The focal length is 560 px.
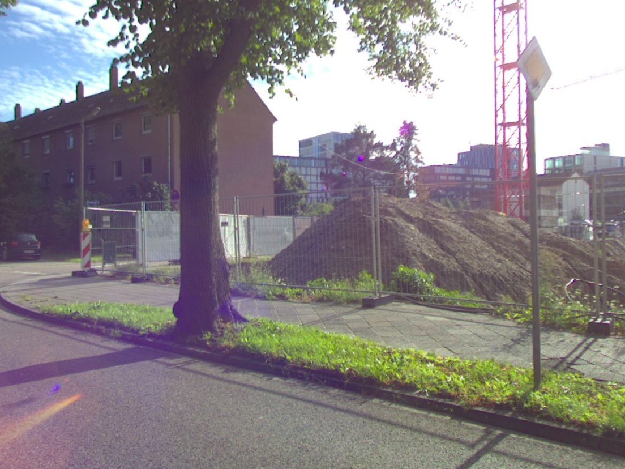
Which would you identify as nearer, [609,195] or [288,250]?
[609,195]

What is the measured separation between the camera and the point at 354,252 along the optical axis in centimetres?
1599

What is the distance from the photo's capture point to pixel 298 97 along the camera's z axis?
29.3 ft

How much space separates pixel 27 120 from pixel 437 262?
51.8 meters

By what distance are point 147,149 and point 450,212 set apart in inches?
911

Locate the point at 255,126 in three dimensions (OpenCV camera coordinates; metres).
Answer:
(-4.08, -7.54, 40.08)

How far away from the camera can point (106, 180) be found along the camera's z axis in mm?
38682

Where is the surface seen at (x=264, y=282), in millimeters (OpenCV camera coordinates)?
(-957, 928, 11125)

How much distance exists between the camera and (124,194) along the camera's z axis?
31.3 meters

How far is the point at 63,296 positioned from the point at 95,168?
30.7 m

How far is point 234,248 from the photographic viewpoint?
24561 millimetres

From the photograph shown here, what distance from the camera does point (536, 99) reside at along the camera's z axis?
16.6 ft

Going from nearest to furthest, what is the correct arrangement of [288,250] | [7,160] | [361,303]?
1. [361,303]
2. [288,250]
3. [7,160]

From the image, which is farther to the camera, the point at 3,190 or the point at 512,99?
the point at 512,99

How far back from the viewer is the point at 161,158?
114ft

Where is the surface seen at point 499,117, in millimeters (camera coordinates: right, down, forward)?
(14580, -8903, 45061)

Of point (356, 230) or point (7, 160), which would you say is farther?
point (7, 160)

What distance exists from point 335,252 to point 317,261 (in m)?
0.58

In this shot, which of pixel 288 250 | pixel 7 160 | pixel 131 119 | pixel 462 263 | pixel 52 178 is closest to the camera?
pixel 462 263

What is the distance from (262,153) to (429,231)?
83.1ft

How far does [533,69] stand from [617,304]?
14.1 ft

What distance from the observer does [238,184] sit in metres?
38.6

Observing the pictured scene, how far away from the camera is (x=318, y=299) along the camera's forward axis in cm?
1050
